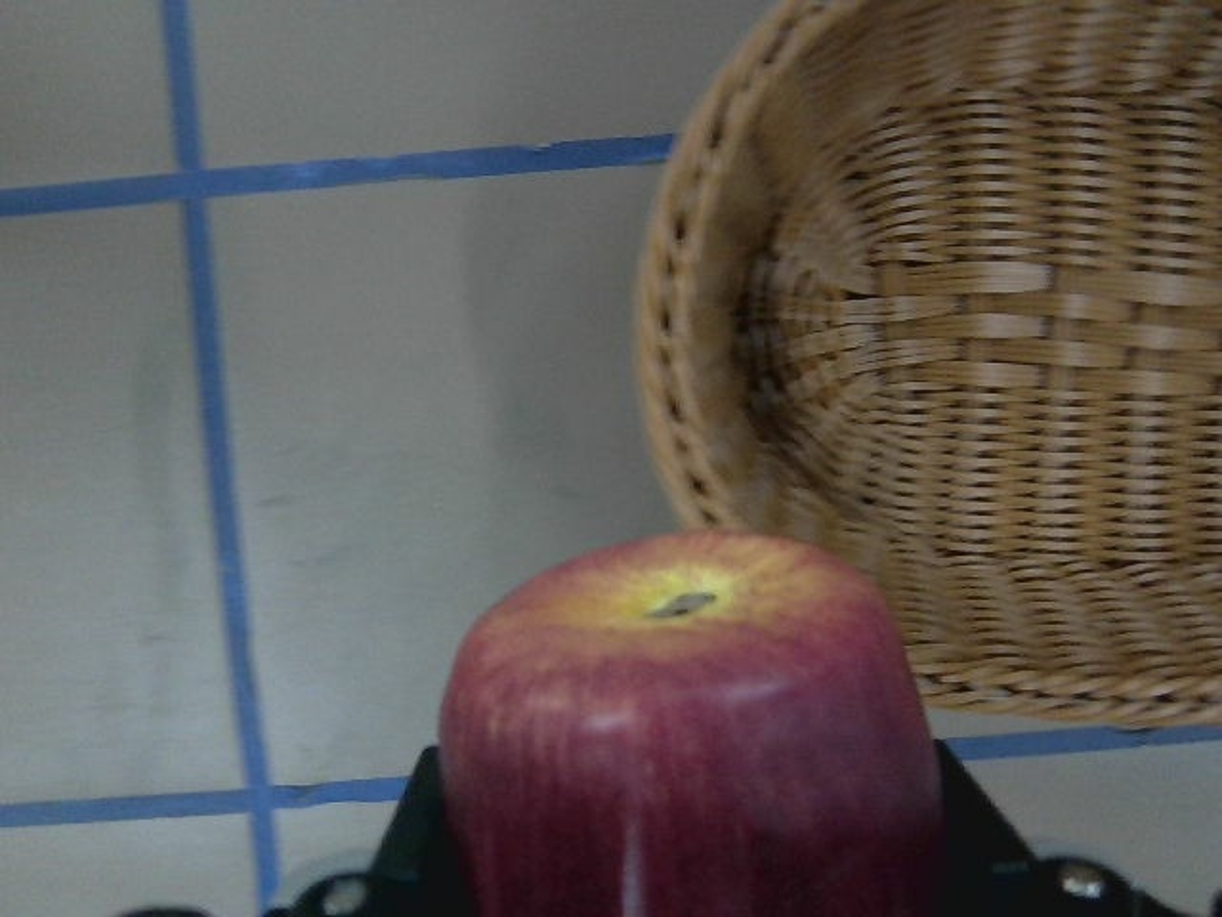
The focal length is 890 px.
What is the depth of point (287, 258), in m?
0.32
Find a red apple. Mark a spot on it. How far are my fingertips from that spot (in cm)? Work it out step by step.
Where the fingertips would meet: pixel (680, 781), depth ≈ 16.0 cm
Red apple: pixel (684, 730), depth ≈ 11.6 cm
Forward = object depth - fingertip depth = 11.6 - 16.0 = -4.4 cm
Right of the fingertips ≈ -0.3 cm
Down from the fingertips ≈ -2.3 cm
Straight-line distance = sqrt(forward^2 + right^2 + down^2) = sqrt((-4.4)^2 + (-0.3)^2 + (-2.3)^2) = 5.0 cm
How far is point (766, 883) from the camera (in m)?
0.12
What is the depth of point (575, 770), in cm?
11.4
